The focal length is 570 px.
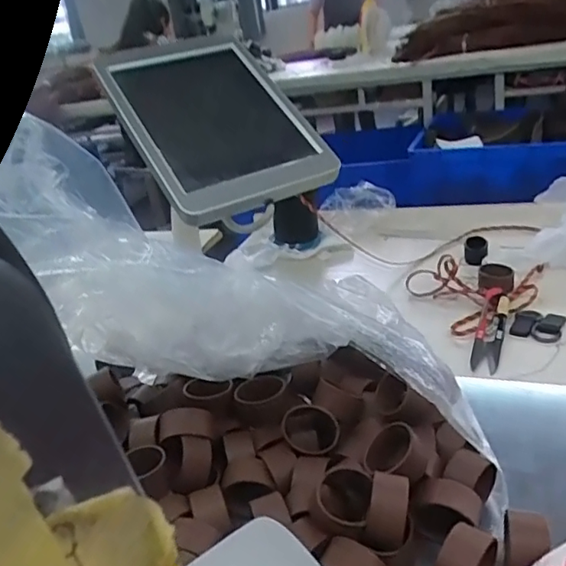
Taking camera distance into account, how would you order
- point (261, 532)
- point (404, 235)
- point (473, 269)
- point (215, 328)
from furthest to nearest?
point (404, 235)
point (473, 269)
point (215, 328)
point (261, 532)

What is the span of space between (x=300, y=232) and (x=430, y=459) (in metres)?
0.426

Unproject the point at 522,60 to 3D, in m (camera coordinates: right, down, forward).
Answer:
(0.953, -0.883, 2.273)

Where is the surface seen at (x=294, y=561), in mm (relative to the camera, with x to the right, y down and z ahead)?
(5, 136, 280)

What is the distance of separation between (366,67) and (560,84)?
777 millimetres

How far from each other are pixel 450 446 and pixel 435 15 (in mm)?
2598

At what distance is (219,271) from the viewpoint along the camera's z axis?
0.334 meters

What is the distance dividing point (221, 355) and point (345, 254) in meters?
0.357

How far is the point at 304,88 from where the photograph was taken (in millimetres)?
2631

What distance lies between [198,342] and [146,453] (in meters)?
0.076

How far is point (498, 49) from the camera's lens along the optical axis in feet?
7.569

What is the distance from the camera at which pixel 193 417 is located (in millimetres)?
351

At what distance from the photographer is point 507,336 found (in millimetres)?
474

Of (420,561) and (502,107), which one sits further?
(502,107)

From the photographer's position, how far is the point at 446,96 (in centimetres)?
255.7

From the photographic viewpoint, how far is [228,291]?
1.099ft

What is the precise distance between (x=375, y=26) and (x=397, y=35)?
0.116 m

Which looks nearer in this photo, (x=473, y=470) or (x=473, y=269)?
(x=473, y=470)

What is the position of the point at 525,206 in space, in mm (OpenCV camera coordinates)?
(280, -88, 662)

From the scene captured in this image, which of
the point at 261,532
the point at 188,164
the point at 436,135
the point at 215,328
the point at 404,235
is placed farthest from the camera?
the point at 436,135

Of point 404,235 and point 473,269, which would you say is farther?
point 404,235

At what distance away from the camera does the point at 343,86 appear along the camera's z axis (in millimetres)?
2474

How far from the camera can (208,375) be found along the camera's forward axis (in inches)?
13.61
